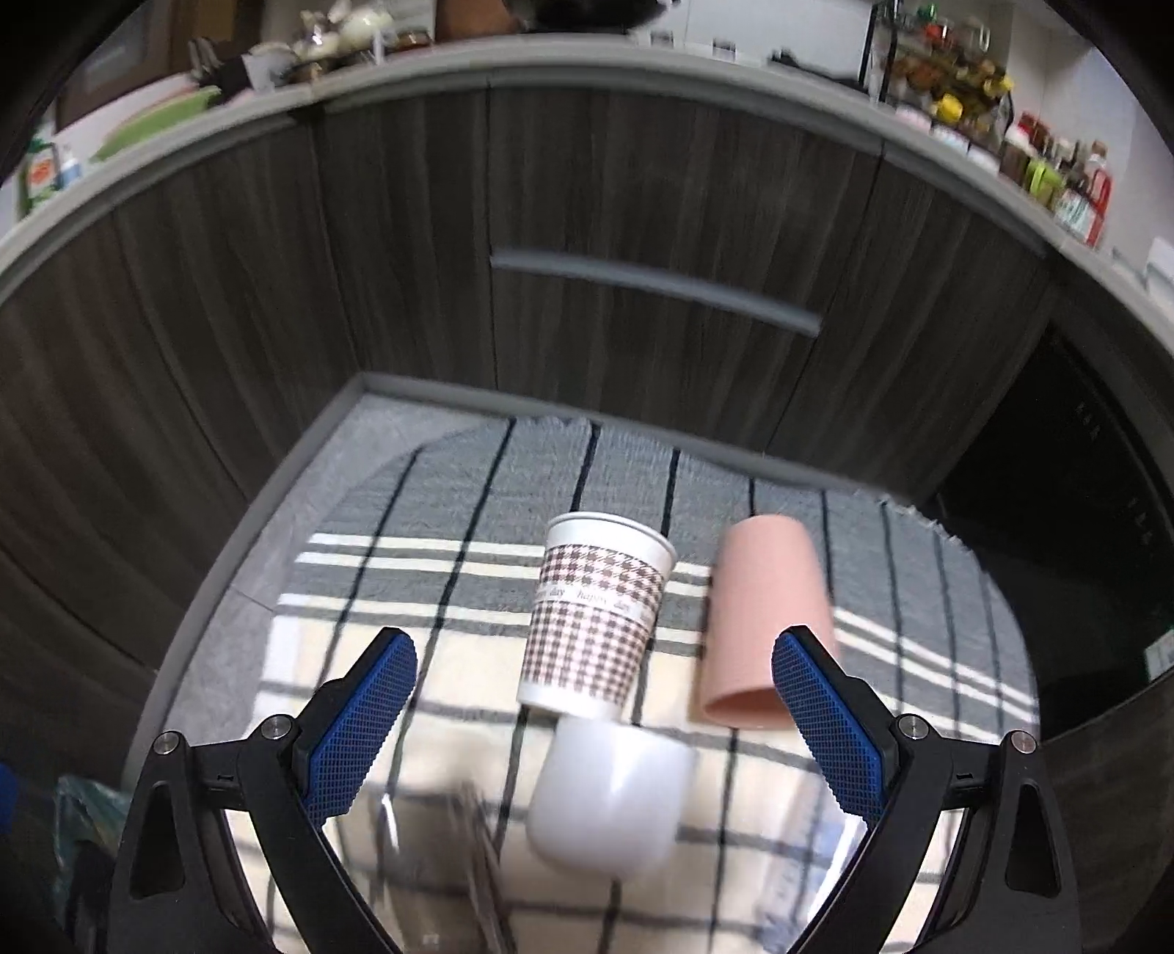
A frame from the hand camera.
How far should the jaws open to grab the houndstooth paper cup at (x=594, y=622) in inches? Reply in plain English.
I'd estimate 2.3 inches.

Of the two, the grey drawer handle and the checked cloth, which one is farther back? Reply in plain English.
That would be the grey drawer handle.

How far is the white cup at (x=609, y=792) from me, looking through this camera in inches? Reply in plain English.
The depth is 5.8 inches.

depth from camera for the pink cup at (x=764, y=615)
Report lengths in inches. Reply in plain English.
7.7 inches.

